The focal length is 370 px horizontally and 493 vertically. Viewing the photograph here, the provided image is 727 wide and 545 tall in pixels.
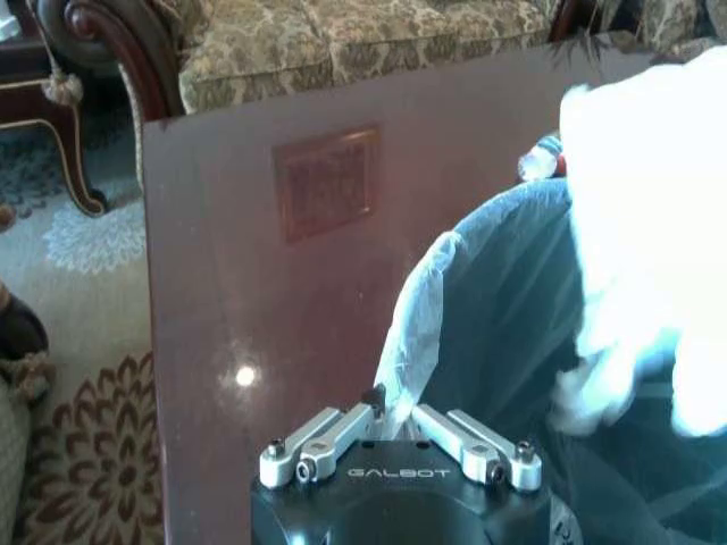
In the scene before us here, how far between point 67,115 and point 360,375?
50.74 inches

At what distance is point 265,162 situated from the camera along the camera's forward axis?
2.680 ft

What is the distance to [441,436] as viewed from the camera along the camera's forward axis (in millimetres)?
141

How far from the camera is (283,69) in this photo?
1.301m

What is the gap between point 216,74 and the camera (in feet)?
4.017

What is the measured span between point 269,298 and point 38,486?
82.5cm

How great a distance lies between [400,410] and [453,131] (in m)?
0.875

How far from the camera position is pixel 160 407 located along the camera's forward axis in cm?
45.9

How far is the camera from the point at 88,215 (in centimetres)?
138.9

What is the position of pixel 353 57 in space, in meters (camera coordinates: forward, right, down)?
(1.393, -0.064, -0.628)

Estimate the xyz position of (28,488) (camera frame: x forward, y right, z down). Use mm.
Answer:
(913, -854, 394)

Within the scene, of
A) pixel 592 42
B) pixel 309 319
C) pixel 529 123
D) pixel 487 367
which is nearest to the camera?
pixel 487 367

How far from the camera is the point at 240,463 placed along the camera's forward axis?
45.6cm

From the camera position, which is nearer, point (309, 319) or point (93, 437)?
point (309, 319)

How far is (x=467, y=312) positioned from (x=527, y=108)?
997 millimetres

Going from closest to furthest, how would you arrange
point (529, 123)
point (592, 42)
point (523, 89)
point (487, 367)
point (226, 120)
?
point (487, 367) < point (226, 120) < point (529, 123) < point (523, 89) < point (592, 42)

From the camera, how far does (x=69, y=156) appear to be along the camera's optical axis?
127.7 cm

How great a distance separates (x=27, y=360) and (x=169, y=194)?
0.565 m

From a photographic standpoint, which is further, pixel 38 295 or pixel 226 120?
pixel 38 295

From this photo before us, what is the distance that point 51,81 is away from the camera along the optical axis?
1100 mm

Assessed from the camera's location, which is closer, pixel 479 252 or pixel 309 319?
pixel 479 252

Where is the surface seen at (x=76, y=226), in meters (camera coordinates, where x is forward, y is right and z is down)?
(1.371, -1.107, -0.146)

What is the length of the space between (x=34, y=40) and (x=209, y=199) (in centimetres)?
86.3
